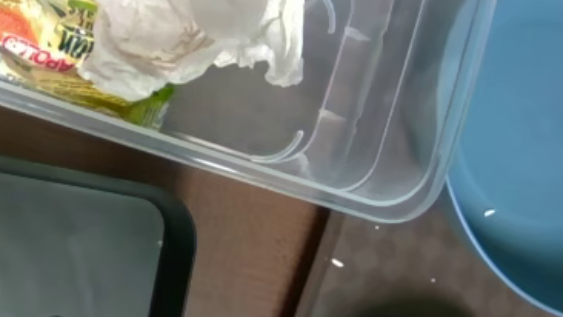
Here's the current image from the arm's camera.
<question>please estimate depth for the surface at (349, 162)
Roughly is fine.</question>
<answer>0.27 meters</answer>
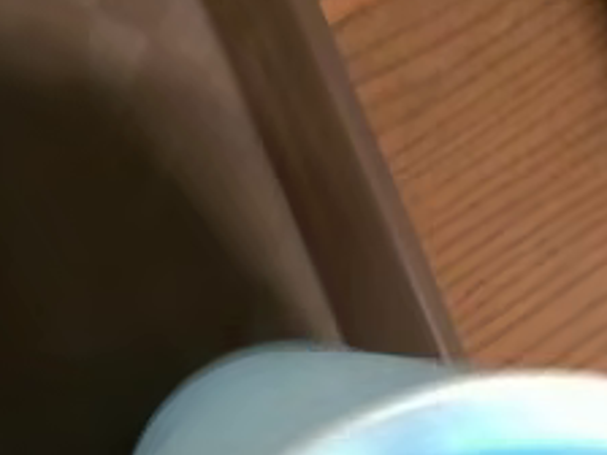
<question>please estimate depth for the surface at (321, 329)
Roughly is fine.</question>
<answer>0.18 meters</answer>
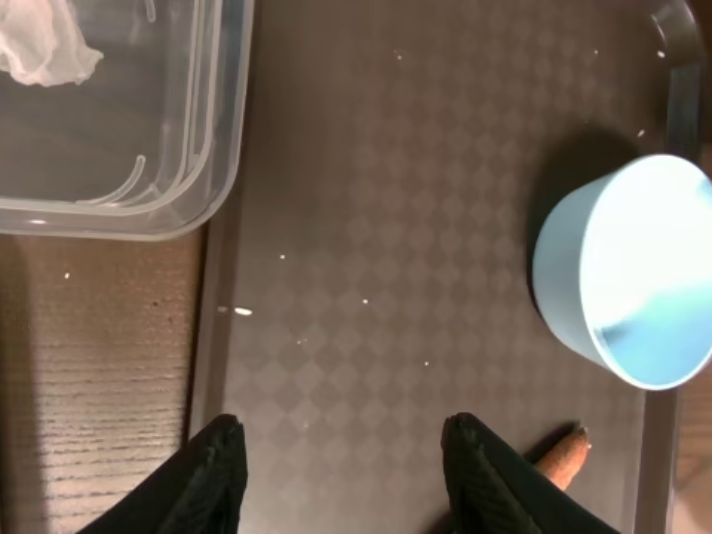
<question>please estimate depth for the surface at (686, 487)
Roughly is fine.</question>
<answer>0.34 meters</answer>
